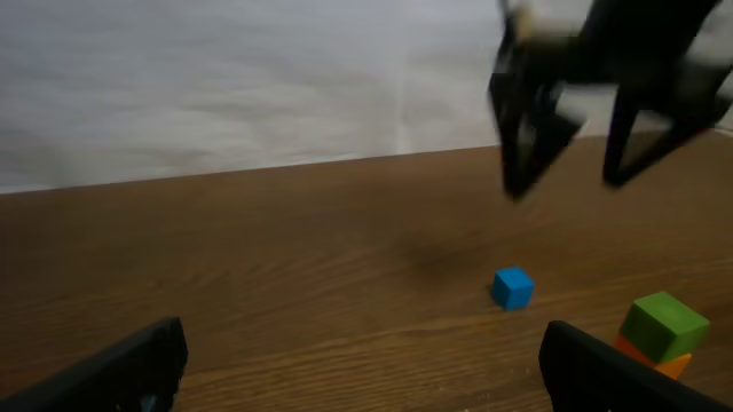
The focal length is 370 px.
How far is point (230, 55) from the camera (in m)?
0.54
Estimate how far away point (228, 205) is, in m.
0.52
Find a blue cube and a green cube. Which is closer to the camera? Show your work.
Blue cube: pixel (512, 287), depth ~ 34.1 cm
Green cube: pixel (665, 327), depth ~ 21.7 cm
Depths: 21.7 < 34.1
Closer: green cube
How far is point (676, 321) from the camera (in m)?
0.22
